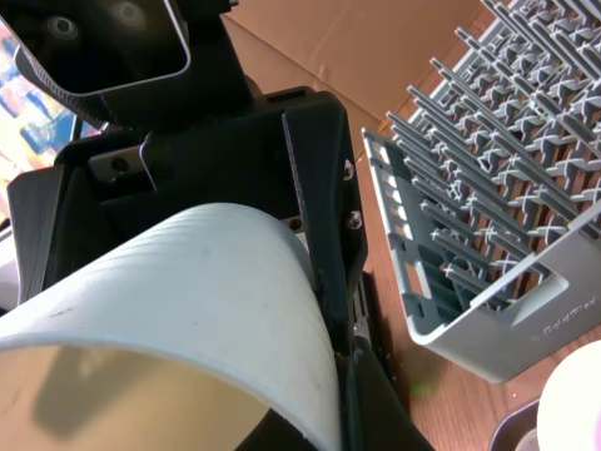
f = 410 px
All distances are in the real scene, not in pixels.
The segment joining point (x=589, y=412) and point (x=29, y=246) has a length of 33.2 centimetres.
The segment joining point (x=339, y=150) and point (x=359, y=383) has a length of 7.6 centimetres.
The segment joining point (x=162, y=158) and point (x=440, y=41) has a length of 70.9 centimetres.
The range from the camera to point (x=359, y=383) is 7.1 centimetres.
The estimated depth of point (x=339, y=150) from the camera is 12.7 centimetres.
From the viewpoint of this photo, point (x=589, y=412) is 26.1 centimetres away.
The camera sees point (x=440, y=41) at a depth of 71.0 centimetres.
